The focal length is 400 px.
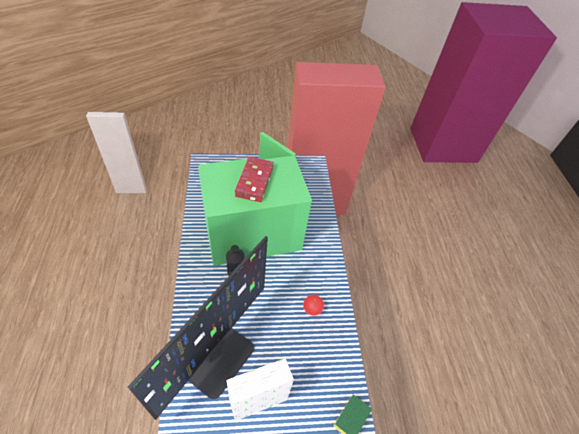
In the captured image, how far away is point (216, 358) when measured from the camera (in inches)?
52.00

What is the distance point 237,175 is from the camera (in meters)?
1.431

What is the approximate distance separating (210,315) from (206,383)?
1.165ft

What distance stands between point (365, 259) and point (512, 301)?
0.961m

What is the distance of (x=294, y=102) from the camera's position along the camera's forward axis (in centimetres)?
216.8

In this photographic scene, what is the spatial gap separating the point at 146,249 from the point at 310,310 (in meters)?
1.513

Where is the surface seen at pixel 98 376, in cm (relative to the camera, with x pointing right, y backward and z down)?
(-99.1, -205.1, 82.6)

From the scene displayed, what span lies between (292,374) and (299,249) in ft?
1.616

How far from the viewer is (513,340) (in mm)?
2370

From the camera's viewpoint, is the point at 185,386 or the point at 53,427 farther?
the point at 53,427

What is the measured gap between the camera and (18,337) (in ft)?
7.018

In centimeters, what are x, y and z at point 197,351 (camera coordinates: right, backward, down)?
(-25.8, -111.5, 38.0)

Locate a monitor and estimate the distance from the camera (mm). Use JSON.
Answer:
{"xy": [205, 341], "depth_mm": 1130}

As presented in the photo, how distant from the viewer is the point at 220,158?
192.0 centimetres

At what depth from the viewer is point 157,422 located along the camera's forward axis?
1945mm

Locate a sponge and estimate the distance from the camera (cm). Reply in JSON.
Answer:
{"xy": [352, 416], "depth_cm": 122.5}

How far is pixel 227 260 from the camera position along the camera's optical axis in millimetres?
1443

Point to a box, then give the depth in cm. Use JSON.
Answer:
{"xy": [254, 179], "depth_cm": 137.4}

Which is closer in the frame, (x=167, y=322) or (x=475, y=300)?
(x=167, y=322)

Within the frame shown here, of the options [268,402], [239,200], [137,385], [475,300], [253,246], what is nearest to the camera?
[137,385]
